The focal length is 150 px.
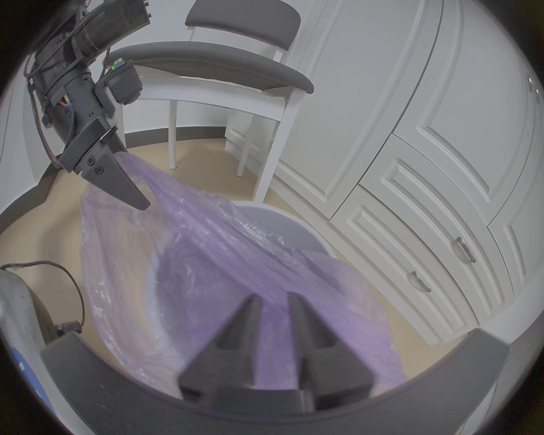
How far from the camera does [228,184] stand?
640 mm

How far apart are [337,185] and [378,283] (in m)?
0.411

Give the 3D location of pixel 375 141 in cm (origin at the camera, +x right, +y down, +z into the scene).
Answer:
(29.9, -22.2, 33.9)

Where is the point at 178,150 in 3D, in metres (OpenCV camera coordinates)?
(-0.546, -0.395, 0.715)

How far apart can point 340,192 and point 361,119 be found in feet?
0.797

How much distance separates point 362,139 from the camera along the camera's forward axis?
36.5cm

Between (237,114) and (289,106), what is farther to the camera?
(237,114)

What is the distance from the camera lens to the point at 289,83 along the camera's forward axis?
0.628ft

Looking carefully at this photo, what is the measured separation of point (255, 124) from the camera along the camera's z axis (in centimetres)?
53.8

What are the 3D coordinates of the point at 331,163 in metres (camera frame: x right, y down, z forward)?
(0.202, -0.185, 0.462)

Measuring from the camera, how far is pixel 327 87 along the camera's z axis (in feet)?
1.202

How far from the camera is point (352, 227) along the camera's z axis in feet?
1.571

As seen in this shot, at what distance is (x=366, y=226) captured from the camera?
0.442 meters

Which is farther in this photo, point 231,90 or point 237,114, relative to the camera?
point 237,114

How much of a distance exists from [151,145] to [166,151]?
0.157m

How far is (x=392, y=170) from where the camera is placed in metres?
0.332

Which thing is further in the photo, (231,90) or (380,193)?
(380,193)

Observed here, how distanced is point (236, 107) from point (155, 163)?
62.9 centimetres

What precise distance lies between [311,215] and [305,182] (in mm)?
142

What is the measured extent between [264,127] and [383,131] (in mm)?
483

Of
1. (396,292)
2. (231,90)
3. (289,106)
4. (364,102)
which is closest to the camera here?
(231,90)

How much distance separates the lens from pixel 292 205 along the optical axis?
66.0 centimetres

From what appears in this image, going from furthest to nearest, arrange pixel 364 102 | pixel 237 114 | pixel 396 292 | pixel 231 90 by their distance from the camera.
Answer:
pixel 237 114
pixel 396 292
pixel 364 102
pixel 231 90
